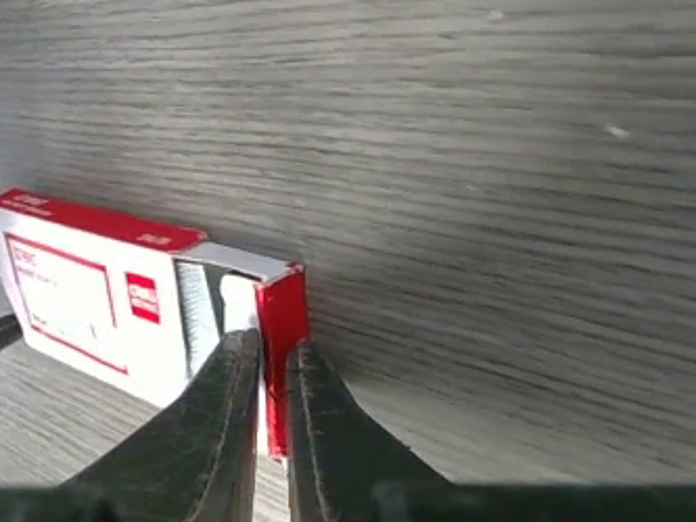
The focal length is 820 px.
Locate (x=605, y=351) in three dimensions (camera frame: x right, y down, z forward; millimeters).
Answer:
(35, 12, 113)

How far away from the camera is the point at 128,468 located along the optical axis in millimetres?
83

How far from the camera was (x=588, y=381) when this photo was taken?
11.7cm

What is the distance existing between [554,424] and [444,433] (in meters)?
0.021

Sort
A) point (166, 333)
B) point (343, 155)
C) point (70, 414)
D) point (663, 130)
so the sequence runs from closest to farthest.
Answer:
point (663, 130)
point (343, 155)
point (166, 333)
point (70, 414)

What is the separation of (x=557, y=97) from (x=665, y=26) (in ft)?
0.051

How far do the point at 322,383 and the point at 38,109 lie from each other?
107 millimetres

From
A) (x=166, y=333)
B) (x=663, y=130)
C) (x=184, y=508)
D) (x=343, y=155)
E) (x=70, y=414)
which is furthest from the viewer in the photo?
(x=70, y=414)

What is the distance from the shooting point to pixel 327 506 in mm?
73

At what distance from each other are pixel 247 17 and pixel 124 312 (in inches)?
2.68

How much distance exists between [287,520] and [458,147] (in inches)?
3.92

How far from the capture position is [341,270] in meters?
0.139

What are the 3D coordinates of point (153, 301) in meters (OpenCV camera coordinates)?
(-0.038, 0.008, 0.159)

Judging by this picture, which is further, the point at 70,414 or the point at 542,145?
the point at 70,414

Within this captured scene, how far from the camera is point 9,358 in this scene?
0.245m

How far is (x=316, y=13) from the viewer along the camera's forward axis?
12.3cm

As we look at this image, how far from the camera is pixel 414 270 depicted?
129 mm

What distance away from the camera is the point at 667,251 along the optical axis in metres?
0.103

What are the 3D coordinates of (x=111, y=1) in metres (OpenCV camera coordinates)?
(-0.045, -0.049, 0.152)

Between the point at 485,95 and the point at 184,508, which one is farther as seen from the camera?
the point at 485,95

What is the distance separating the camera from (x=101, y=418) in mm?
218

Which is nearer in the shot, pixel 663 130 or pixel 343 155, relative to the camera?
pixel 663 130
